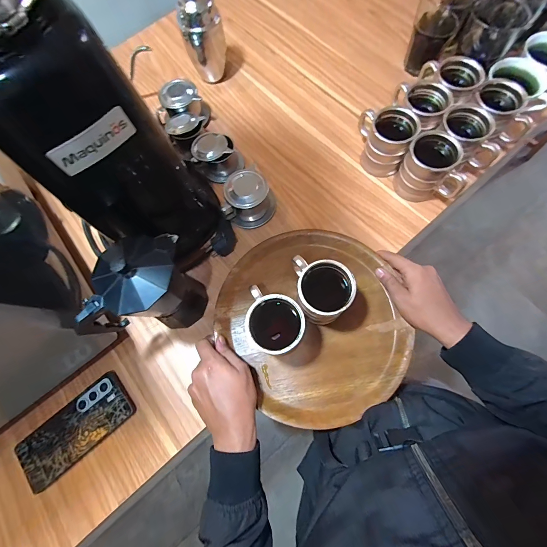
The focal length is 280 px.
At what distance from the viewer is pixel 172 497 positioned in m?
1.304

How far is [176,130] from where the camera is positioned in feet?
1.767

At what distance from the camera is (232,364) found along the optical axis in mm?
385

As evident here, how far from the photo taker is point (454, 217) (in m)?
1.526

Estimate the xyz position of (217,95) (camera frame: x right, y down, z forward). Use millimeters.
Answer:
(-120, -383, 612)

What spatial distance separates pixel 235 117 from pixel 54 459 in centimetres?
66.8

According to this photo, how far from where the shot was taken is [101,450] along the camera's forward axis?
413 millimetres

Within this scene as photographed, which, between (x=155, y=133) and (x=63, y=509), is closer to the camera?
(x=155, y=133)

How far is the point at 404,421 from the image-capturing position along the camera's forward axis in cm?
34.8

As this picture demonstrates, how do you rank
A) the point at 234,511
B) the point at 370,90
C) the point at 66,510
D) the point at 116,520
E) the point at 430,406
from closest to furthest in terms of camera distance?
the point at 234,511 < the point at 430,406 < the point at 66,510 < the point at 370,90 < the point at 116,520

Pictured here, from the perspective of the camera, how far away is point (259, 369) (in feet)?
1.401

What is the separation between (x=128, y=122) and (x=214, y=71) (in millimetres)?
432

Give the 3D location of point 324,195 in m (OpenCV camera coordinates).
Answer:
(0.094, -0.143, 0.520)

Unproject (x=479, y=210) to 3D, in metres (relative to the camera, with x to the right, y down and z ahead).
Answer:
(1.146, -0.349, 1.573)

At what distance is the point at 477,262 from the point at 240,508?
65.56 inches

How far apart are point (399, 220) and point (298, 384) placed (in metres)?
0.326

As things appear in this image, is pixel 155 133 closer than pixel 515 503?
No

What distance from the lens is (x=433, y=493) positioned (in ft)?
0.681

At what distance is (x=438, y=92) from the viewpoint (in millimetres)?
474

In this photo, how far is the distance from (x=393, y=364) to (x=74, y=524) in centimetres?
49.4

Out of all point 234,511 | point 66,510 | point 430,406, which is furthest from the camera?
point 66,510

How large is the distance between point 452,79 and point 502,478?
24.21 inches

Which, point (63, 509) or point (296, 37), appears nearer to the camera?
point (63, 509)
